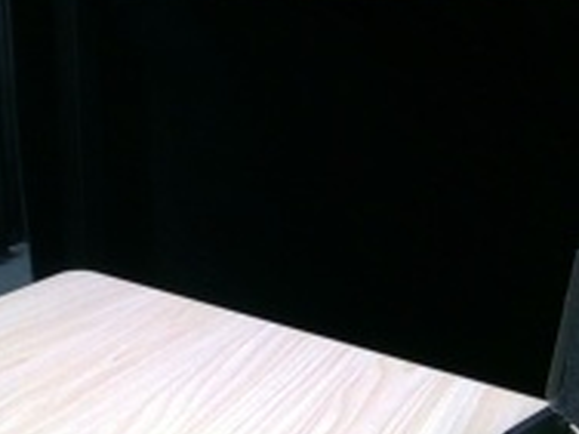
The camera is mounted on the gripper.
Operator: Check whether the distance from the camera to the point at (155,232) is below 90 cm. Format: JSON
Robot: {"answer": false}
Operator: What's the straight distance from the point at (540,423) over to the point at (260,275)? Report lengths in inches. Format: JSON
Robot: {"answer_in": 49.4}
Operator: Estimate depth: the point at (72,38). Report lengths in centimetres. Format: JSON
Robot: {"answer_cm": 157.0}
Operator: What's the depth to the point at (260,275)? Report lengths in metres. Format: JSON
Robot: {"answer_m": 1.634}
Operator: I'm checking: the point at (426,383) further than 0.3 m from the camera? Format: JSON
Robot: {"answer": true}
